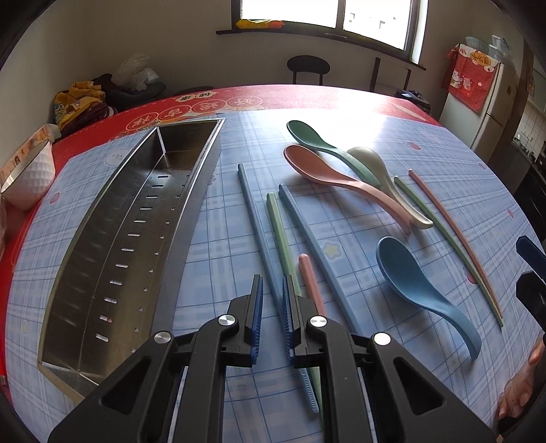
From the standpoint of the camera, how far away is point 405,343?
0.355 feet

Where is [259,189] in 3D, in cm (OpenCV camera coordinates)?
(-1.1, -3.5, 19.8)

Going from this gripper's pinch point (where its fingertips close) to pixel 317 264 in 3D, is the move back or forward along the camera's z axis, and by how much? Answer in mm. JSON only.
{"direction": "forward", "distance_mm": 19}

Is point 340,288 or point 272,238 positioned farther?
point 272,238

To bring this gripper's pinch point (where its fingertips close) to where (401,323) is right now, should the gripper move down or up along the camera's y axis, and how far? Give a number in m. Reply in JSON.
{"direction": "down", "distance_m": 0.035}

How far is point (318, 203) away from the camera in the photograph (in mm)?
189

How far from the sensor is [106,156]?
0.822 ft

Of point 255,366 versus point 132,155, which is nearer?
point 255,366

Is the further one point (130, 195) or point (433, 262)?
point (130, 195)

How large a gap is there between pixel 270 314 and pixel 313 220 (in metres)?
0.09

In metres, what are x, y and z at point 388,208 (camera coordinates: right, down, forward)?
(0.105, -0.016, 0.166)

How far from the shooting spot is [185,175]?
21.1cm

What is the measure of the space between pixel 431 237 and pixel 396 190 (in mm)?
69

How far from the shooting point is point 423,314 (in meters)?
0.12

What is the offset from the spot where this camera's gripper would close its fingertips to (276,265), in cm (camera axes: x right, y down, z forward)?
(0.4, -0.7, 1.9)

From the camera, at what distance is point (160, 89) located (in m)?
0.76

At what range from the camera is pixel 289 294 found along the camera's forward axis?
10.0 cm

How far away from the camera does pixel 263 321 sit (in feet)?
0.40

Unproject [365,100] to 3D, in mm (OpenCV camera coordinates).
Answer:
(245, -330, 437)

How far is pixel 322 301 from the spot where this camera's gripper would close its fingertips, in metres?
0.04

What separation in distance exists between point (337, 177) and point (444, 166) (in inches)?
9.78

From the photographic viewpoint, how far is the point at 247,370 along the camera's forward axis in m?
0.10

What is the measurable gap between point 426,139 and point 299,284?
0.42 m

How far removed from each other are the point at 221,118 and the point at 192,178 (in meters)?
0.11

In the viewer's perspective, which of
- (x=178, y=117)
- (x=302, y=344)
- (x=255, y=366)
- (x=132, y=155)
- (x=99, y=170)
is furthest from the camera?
(x=178, y=117)

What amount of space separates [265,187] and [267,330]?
0.13 meters

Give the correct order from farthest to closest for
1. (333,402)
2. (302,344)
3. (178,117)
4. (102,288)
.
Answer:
(178,117)
(102,288)
(302,344)
(333,402)
